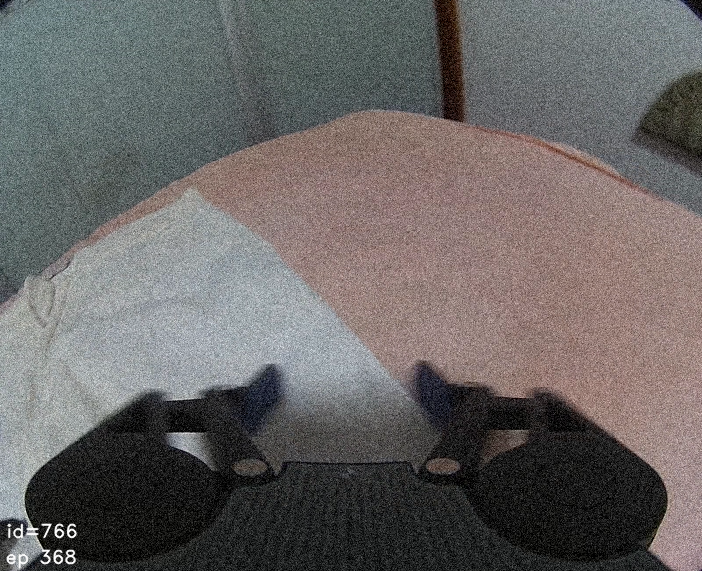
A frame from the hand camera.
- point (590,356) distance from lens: 12 cm
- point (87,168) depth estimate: 47 cm
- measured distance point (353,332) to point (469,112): 127 cm
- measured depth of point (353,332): 15 cm
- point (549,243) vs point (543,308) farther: point (549,243)
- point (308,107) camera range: 76 cm
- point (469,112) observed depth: 107 cm
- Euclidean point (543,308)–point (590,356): 3 cm
